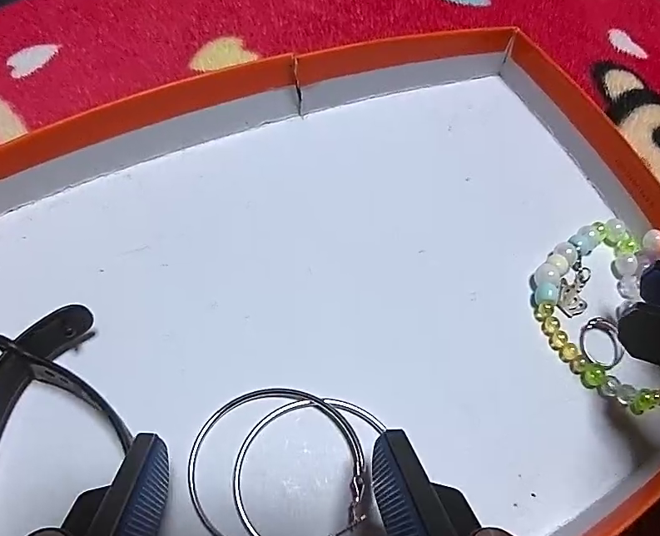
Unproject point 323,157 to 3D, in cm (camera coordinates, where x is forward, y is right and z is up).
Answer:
(20.0, -0.2, 4.4)

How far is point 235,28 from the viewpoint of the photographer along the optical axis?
0.246m

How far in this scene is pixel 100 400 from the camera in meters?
0.130

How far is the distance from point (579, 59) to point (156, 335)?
10.73 inches

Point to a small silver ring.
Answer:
(597, 344)

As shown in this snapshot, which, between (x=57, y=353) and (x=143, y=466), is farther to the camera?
(x=57, y=353)

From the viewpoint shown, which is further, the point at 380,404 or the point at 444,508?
the point at 380,404

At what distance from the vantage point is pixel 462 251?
7.23 inches

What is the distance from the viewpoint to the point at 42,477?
127 millimetres

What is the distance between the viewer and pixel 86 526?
0.078 metres

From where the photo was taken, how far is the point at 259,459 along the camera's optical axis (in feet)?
0.456

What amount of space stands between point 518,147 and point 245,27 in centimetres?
15.0

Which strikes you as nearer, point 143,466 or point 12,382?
point 143,466

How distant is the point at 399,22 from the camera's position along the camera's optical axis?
258 millimetres

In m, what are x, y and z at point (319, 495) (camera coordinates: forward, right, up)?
(0.136, -0.002, -0.064)

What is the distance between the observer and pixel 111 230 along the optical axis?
0.570 ft

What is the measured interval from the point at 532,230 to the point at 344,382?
9.9 cm

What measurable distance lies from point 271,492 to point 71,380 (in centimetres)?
6.7

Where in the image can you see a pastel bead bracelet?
(560,281)
